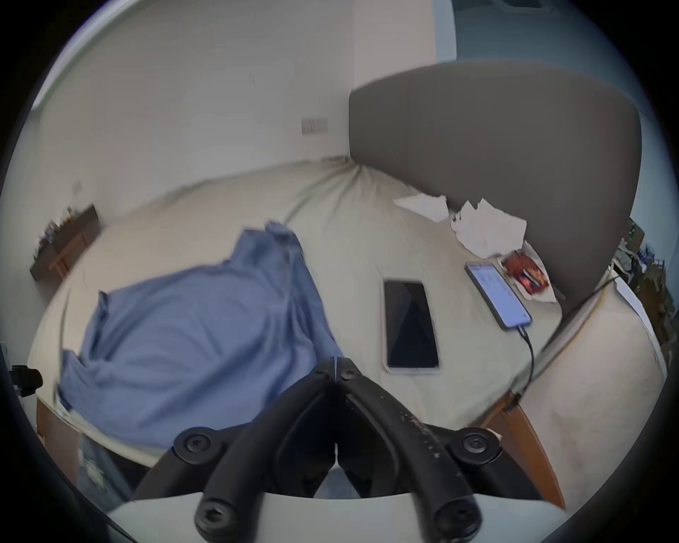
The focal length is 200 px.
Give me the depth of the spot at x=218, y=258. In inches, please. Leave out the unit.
16.2

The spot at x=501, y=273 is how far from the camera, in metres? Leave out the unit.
0.339

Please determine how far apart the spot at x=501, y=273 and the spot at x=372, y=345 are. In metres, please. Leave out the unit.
0.329

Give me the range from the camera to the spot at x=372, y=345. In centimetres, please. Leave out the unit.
24.9

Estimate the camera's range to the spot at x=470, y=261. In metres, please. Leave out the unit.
0.375

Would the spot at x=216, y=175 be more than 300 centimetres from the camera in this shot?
No.

